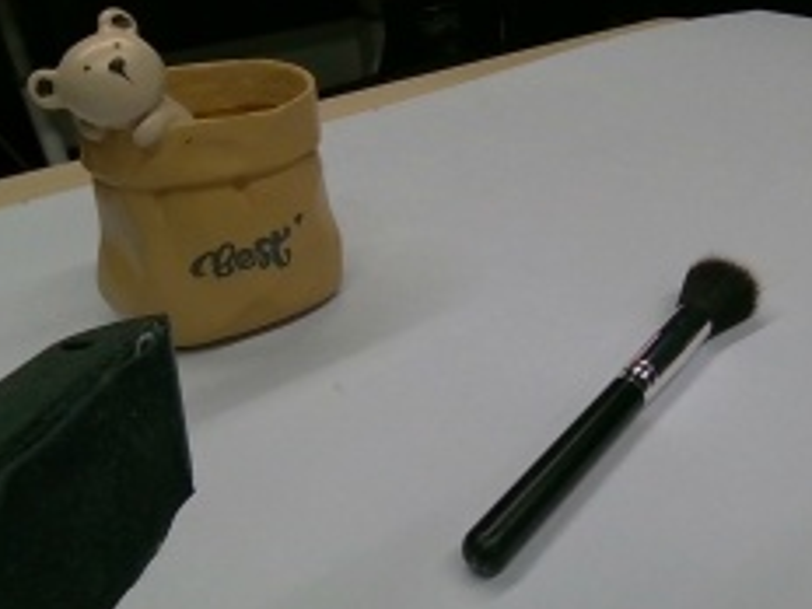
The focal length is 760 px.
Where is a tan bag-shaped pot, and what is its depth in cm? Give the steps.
Position in the image: (218, 253)
Endpoints: (99, 221), (323, 182)
Size in the image = √((323 - 99)² + (221 - 182)²) = 227 px
Actual size ≈ 7.1 cm
Depth = focal length × actual size / size in the image = 760 × 7.1 / 227 = 23.8 cm
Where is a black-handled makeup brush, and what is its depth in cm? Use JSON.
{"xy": [719, 295], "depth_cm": 25.4}
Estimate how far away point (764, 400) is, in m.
0.23
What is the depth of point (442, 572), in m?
0.18
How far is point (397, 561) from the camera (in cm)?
18.1
